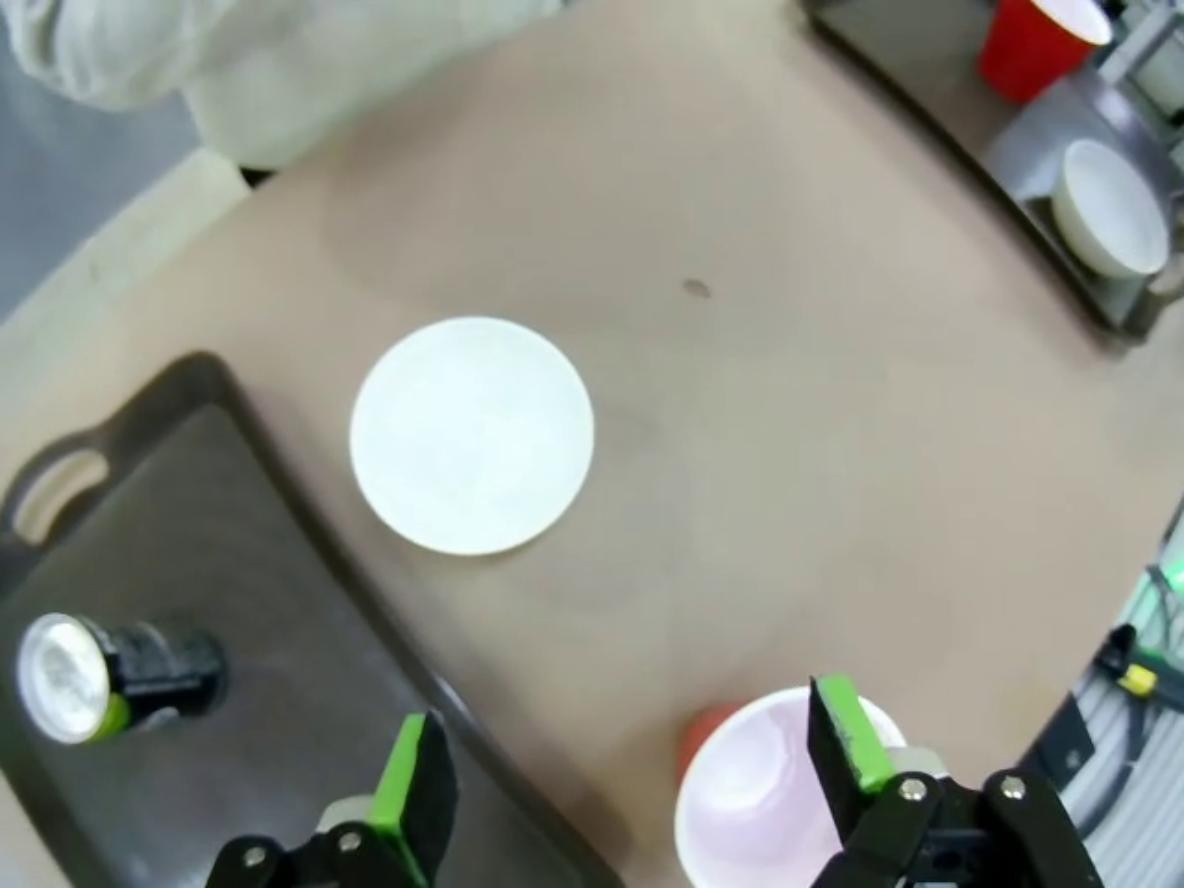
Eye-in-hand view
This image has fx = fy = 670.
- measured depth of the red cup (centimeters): 29.7
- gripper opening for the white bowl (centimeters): 11.2
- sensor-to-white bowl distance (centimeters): 30.3
